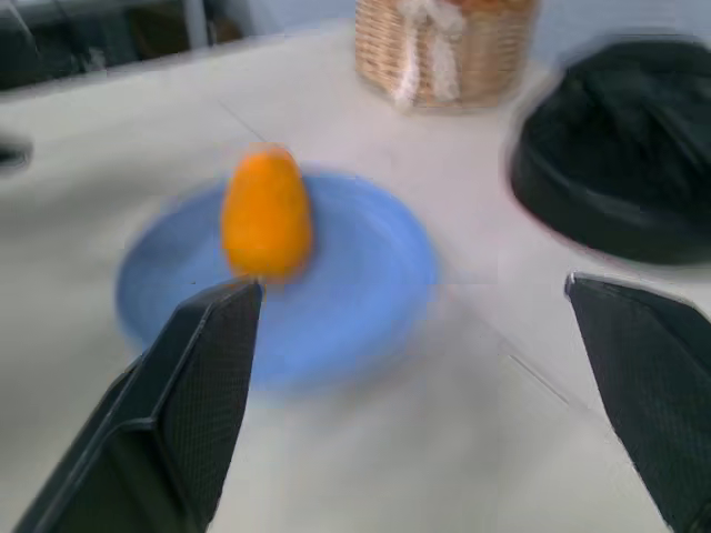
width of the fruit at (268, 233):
5.5 cm
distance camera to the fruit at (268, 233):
25.9 cm
